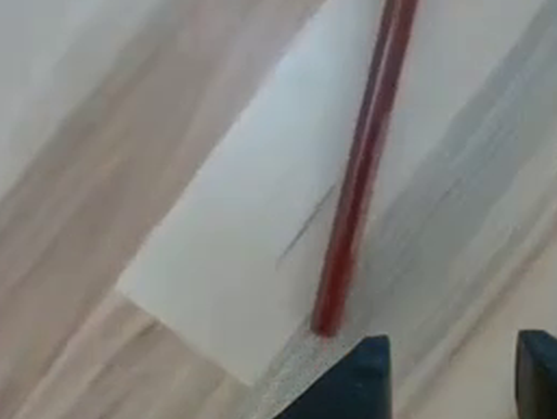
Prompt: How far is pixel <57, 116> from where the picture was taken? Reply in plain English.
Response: I'd estimate 18.8 cm.

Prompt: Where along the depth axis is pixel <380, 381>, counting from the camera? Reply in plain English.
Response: I'd say 8.6 cm.

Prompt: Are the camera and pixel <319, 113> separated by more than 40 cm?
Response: no

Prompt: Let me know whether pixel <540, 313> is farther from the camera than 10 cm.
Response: yes

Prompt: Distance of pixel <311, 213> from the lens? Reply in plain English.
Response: I'd say 18.1 cm.

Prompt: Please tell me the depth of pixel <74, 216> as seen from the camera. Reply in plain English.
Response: 18.8 cm from the camera.

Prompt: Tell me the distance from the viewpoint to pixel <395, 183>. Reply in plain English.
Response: Somewhere near 17.8 cm.

